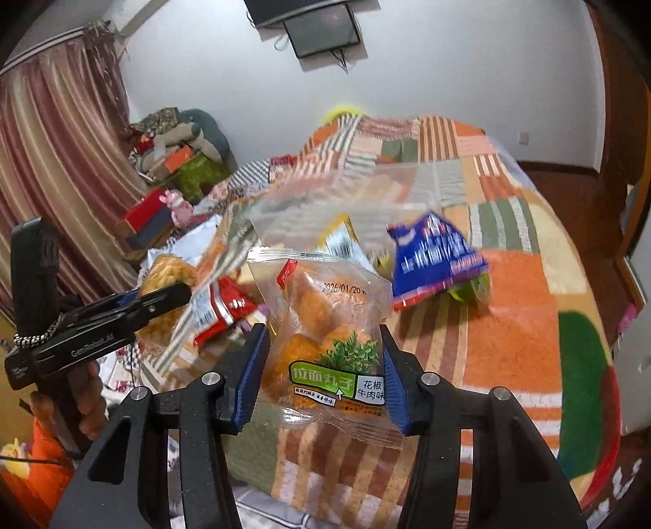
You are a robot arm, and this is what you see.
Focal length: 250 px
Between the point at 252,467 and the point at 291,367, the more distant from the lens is the point at 252,467.
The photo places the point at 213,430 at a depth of 0.06 meters.
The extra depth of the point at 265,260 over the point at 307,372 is 0.03 meters.
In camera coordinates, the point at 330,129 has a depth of 0.80 meters.
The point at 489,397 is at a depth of 0.06 meters.
